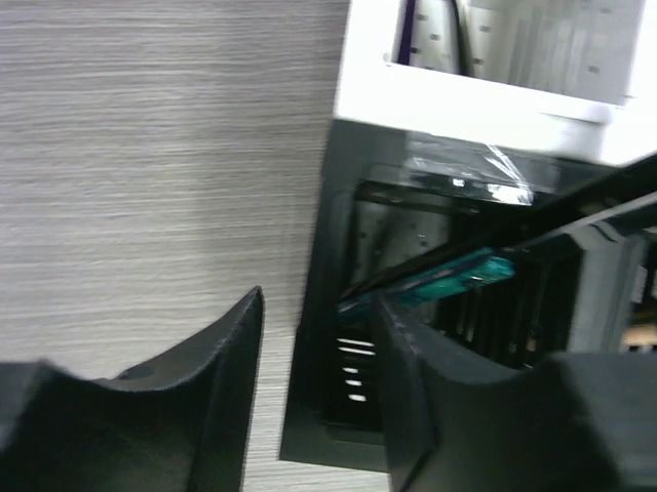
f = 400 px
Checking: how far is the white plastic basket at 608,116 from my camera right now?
The camera is 11.9 cm from the white plastic basket at 608,116.
